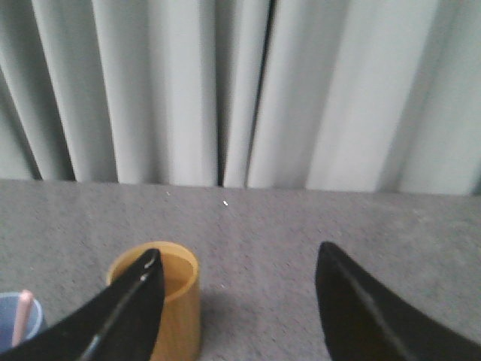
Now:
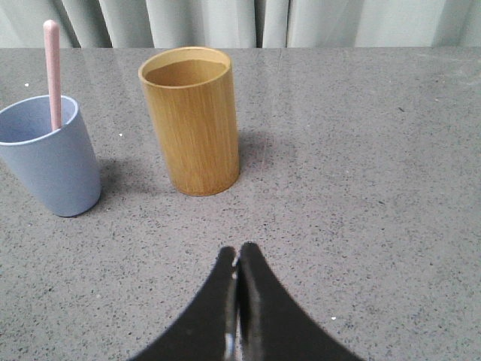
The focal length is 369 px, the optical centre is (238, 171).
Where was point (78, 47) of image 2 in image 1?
[39, 179]
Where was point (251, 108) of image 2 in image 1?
[213, 262]
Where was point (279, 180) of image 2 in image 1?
[240, 358]
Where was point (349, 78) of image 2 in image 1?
[303, 227]
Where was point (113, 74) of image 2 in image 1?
[75, 215]
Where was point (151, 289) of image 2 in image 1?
out of view
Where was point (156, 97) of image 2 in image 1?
hidden
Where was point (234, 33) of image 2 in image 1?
[197, 173]
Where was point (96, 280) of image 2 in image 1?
out of view
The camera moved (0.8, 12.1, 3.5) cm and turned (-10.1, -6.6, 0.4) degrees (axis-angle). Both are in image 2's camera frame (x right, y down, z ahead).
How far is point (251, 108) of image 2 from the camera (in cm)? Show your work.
Same point in image 1: (213, 262)
Lens distortion: small
Without the rotation = (213, 262) rotated by (10.1, 6.6, -0.4) degrees = (256, 195)
Parallax in y = 195 - 108 = 87 px
Pixels from centre = 195 - 171 = 24 px
Depth = (focal length × move down - pixels from centre × move ahead) / parallax = (369 × 12.1 - 24 × 3.5) / 87 = (4464.9 - 84) / 87 = 4380.9 / 87 = 50.4 cm
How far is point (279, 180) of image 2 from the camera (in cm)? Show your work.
Same point in image 1: (240, 358)
Lens distortion: small
Without the rotation = (240, 358) rotated by (10.1, 6.6, -0.4) degrees = (282, 283)
Parallax in y = 283 - 180 = 103 px
Pixels from centre = 283 - 171 = 112 px
Depth = (focal length × move down - pixels from centre × move ahead) / parallax = (369 × 12.1 - 112 × 3.5) / 103 = (4464.9 - 392) / 103 = 4072.9 / 103 = 39.5 cm
